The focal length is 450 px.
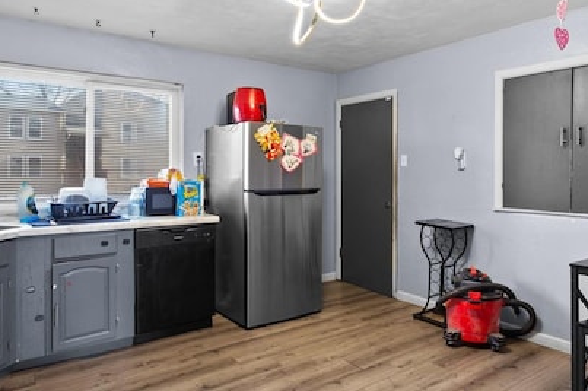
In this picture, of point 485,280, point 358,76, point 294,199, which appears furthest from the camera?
point 358,76

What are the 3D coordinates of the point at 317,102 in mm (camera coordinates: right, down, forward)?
(272, -1042, 4984)

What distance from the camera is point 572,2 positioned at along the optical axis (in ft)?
9.20

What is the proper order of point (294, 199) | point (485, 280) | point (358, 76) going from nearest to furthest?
point (485, 280) → point (294, 199) → point (358, 76)

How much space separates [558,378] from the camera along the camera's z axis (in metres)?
2.65

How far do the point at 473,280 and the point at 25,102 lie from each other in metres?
3.63

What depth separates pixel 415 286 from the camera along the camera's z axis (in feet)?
13.9

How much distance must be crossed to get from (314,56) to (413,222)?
1877mm

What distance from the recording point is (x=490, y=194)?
3512 mm

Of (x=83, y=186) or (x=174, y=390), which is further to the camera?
(x=83, y=186)

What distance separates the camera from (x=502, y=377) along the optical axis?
8.81 ft

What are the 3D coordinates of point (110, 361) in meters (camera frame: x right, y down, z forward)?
(-1.22, 1.10, 3.09)

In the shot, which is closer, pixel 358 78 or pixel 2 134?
pixel 2 134

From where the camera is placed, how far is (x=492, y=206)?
3.50 metres

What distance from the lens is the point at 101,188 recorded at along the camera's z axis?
3.61m

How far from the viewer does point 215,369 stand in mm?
2904

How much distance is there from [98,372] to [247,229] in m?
1.38

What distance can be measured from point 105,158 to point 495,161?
321 centimetres

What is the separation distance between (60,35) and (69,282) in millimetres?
1894

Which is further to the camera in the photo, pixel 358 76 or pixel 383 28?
pixel 358 76

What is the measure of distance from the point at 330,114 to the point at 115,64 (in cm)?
229

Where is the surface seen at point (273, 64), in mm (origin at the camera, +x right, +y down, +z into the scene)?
(-203, -1364, 4655)

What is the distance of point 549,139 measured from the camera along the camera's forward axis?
313 centimetres
